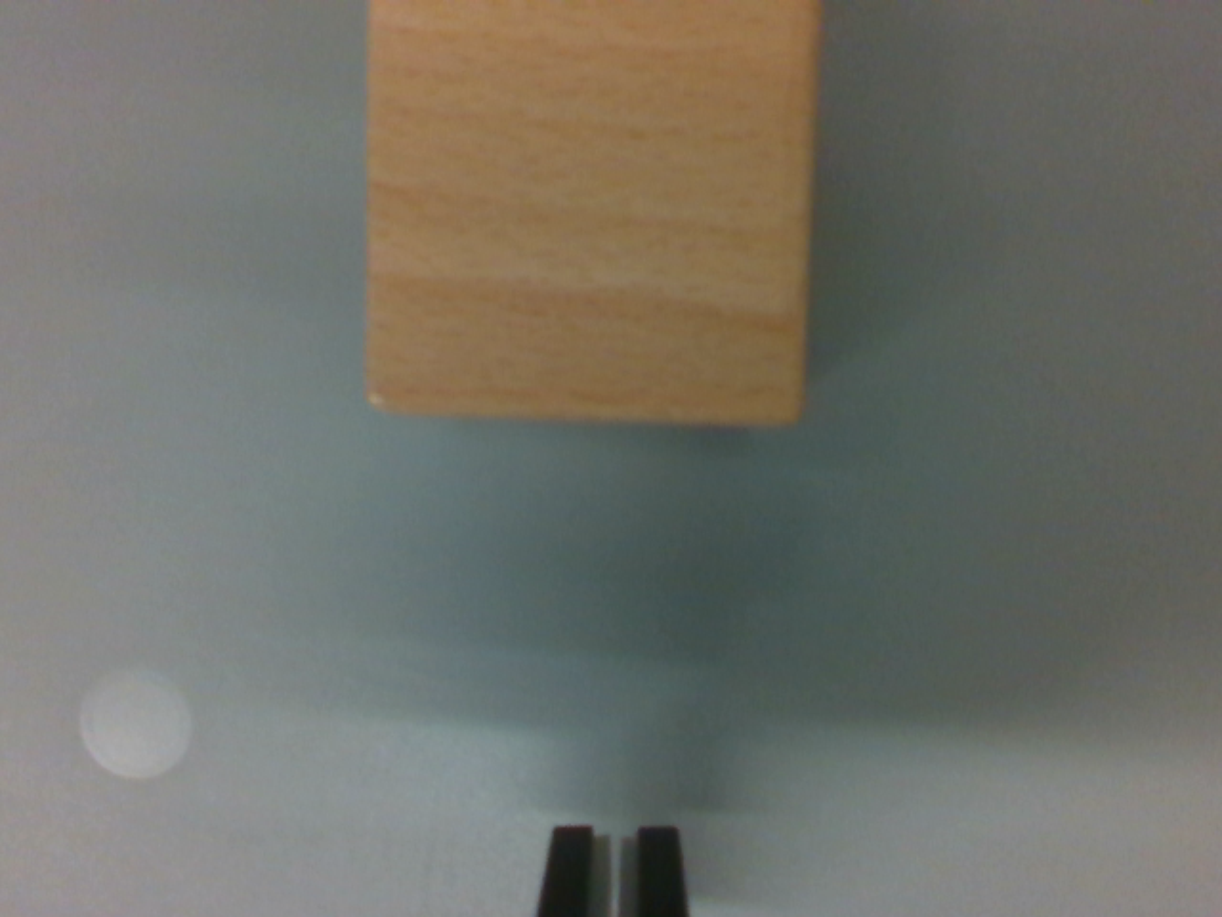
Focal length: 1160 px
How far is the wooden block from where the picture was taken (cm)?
Approximately 11.6 cm.
